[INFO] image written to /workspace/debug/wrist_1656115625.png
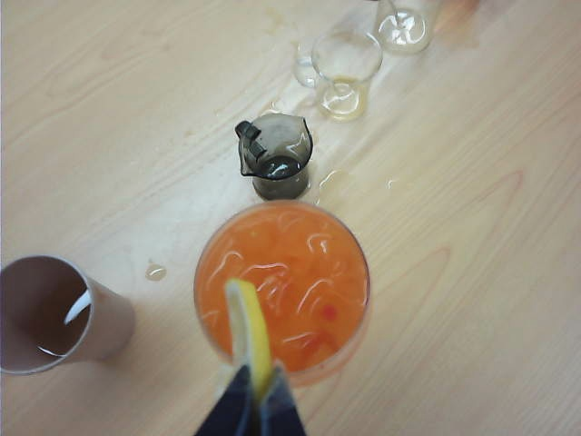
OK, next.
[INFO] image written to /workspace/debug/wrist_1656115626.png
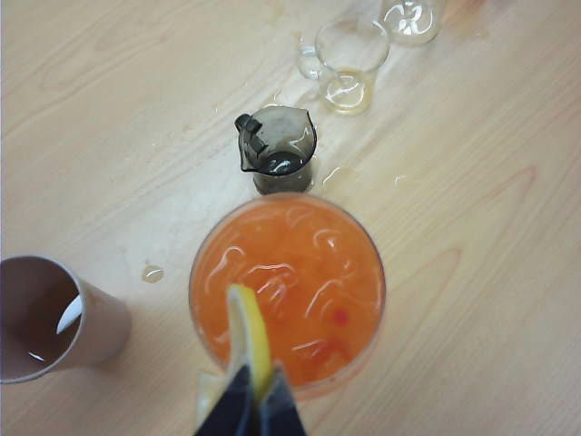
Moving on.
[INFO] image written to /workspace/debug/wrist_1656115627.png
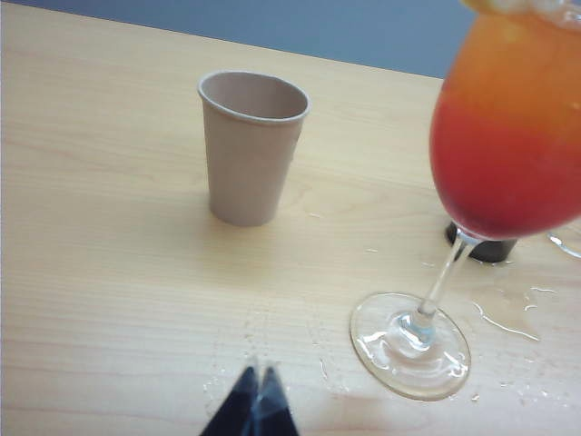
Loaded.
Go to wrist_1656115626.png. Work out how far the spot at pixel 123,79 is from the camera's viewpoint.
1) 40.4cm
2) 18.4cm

1) 40.4cm

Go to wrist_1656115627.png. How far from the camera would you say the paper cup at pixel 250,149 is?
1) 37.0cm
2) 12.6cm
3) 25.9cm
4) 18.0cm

3) 25.9cm

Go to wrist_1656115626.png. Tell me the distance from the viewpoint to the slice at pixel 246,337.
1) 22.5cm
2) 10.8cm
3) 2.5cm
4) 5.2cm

2) 10.8cm

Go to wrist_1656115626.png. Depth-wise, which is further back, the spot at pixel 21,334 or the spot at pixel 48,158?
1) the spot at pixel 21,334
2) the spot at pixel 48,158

2) the spot at pixel 48,158

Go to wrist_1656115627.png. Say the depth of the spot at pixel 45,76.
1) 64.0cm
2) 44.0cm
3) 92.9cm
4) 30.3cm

2) 44.0cm

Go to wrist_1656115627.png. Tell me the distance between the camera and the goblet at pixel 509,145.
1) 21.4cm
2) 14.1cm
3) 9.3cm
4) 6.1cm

2) 14.1cm

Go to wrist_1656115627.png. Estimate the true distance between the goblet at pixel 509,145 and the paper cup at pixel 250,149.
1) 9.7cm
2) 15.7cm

2) 15.7cm

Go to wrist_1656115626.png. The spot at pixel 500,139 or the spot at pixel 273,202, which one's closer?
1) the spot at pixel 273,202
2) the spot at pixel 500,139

1) the spot at pixel 273,202

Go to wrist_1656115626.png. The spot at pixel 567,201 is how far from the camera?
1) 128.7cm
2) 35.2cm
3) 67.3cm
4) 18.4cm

2) 35.2cm

